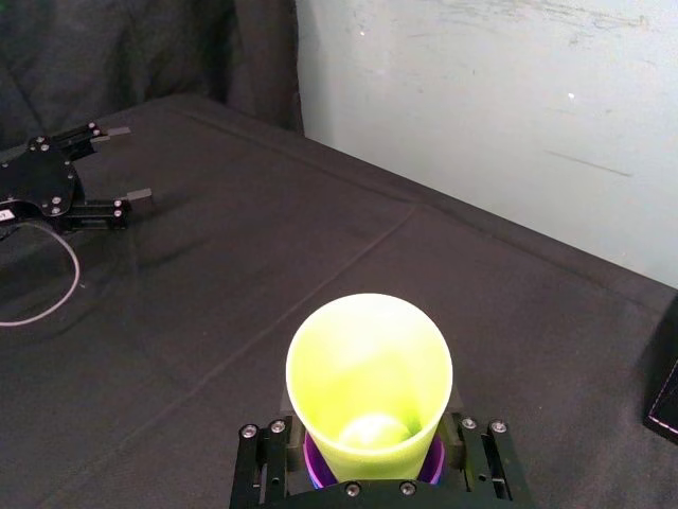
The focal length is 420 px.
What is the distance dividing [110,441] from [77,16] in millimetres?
673

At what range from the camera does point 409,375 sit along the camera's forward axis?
0.571 feet

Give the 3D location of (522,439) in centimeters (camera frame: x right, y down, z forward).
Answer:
(12.0, 11.9, 27.7)

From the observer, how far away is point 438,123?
0.771 meters

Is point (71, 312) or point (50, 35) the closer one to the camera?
point (71, 312)

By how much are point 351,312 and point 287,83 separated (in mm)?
732

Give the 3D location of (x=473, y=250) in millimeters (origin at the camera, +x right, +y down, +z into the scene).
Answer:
(130, -10, 418)

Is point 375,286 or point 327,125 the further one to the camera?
point 327,125

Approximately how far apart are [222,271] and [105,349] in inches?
4.84

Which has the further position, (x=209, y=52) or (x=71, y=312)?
(x=209, y=52)

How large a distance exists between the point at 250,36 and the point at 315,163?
14.69 inches

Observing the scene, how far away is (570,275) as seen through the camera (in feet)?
1.261

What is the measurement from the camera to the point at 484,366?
1.052ft

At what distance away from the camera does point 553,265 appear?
0.395 metres

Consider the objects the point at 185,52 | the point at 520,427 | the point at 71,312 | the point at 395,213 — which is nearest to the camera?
the point at 520,427

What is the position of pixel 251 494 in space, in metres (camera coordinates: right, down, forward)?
(-0.029, 0.074, 0.132)

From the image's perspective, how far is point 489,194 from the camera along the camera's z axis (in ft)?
2.514

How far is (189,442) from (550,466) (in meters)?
0.241

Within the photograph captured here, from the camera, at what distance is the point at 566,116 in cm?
60.1

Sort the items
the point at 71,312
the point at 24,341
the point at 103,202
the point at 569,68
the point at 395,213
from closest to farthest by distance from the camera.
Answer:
the point at 103,202 < the point at 24,341 < the point at 71,312 < the point at 395,213 < the point at 569,68

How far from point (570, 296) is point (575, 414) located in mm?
115

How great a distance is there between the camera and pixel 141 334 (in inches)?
14.33

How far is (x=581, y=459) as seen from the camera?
26.6 centimetres
